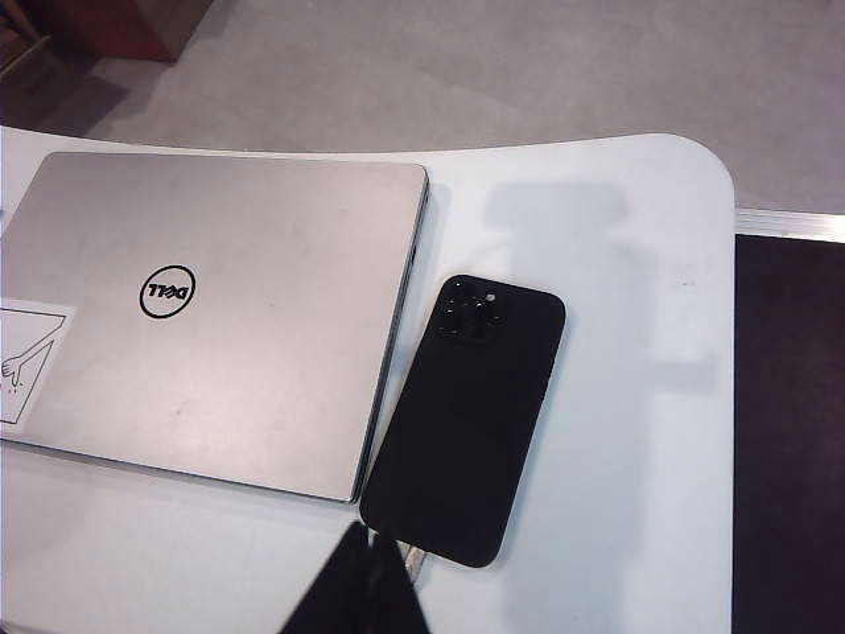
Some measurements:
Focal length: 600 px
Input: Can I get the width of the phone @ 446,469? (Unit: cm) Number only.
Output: 7.9
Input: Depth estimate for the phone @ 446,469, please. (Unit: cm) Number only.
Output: 33.1
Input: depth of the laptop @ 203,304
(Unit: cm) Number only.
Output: 40.0
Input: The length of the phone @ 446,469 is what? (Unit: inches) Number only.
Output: 6.4
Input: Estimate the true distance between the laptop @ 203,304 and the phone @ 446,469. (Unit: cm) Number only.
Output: 19.7
